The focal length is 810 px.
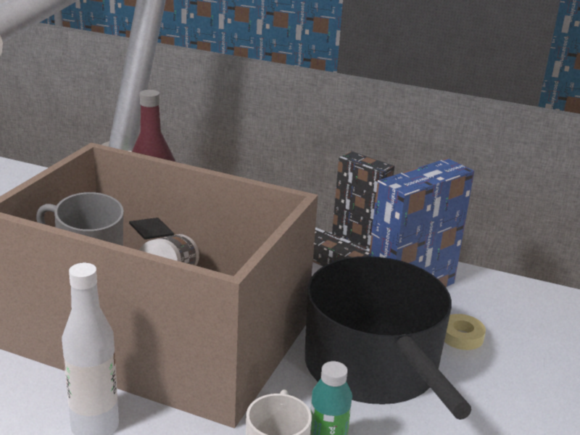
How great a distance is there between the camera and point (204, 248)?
4.101ft

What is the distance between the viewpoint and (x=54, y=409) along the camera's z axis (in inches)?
41.22

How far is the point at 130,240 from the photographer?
1301 mm

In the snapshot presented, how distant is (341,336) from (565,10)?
253.5 cm

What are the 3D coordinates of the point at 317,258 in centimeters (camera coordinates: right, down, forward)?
(4.8, 7.1, 139.5)

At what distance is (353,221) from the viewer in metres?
1.41

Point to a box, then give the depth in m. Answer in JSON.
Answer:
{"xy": [357, 196], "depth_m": 1.388}

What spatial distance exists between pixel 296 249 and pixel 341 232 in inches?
13.46

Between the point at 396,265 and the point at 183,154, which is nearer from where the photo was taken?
the point at 396,265

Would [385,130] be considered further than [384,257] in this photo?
Yes

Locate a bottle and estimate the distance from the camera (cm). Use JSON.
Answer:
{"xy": [331, 402], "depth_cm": 95.2}

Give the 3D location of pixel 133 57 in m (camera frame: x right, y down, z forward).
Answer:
(-0.268, -0.273, 1.377)

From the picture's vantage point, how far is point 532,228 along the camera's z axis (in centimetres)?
158.0

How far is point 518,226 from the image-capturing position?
1.59m

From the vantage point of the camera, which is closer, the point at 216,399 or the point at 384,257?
the point at 216,399

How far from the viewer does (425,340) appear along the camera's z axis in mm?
1057

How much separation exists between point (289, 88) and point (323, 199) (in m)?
0.25

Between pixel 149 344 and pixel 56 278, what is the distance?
0.15 m

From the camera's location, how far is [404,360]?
3.471ft
